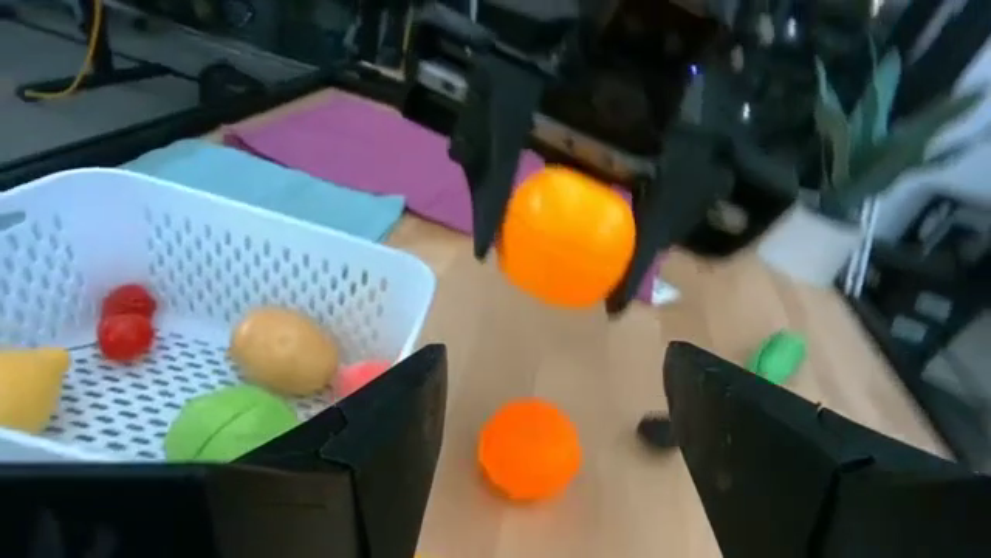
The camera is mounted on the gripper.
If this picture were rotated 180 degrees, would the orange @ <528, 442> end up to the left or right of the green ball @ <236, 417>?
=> left
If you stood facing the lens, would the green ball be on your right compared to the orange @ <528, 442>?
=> yes
